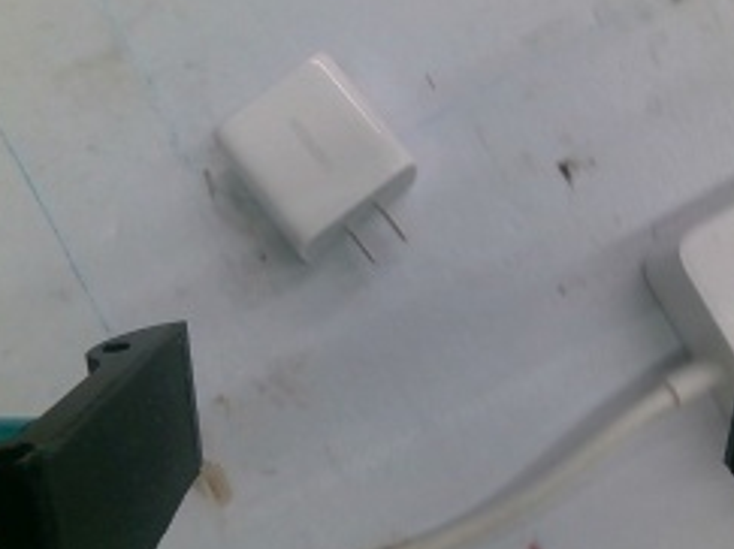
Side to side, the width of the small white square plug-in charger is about 0.047 m.
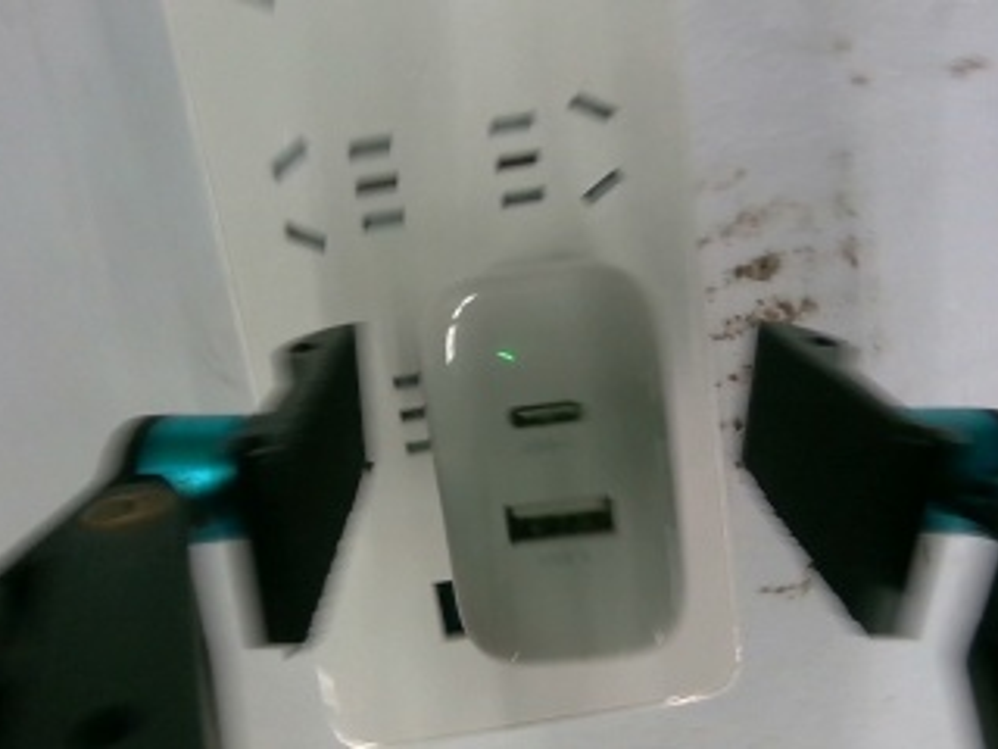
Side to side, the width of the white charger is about 0.041 m.
